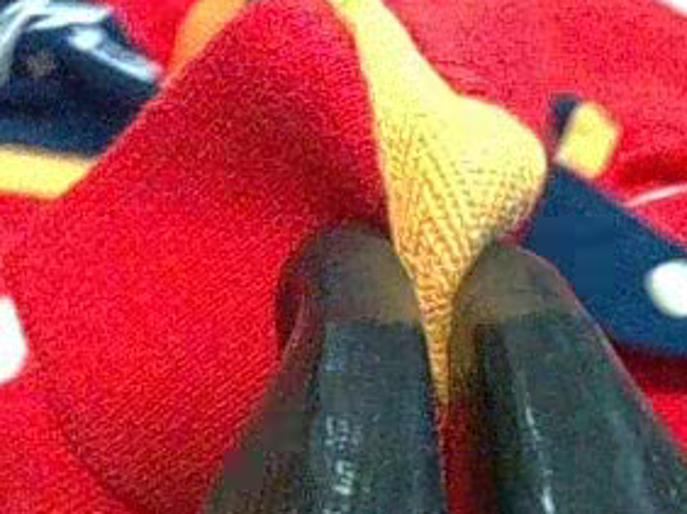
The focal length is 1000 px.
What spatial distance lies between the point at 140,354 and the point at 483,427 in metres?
0.059

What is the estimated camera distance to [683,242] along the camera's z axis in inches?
9.30

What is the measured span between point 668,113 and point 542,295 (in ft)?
1.157

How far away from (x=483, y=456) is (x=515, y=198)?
0.103ft

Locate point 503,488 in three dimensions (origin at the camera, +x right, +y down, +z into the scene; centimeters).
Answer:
(1.0, 1.5, 6.6)

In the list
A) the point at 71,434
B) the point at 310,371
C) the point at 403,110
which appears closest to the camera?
the point at 310,371

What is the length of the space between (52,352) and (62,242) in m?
0.014

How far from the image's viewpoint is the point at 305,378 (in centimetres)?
7.0

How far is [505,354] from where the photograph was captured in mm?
74

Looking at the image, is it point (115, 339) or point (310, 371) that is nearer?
point (310, 371)

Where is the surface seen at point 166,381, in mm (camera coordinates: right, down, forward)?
(-21, 15, 119)

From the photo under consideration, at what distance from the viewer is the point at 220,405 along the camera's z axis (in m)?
0.117

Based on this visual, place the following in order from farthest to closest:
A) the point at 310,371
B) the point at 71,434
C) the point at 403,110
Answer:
the point at 71,434
the point at 403,110
the point at 310,371

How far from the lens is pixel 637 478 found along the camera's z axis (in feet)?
0.211

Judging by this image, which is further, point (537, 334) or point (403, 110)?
point (403, 110)

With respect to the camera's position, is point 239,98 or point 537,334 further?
point 239,98

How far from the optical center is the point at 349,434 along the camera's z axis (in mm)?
65

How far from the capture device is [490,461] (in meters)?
0.069

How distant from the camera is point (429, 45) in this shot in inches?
4.21

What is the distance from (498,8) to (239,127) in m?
0.039

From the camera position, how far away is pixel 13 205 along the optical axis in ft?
0.753

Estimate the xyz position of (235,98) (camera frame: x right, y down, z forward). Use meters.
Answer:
(-0.012, -0.018, 0.110)

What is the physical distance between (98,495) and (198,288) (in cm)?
3.8
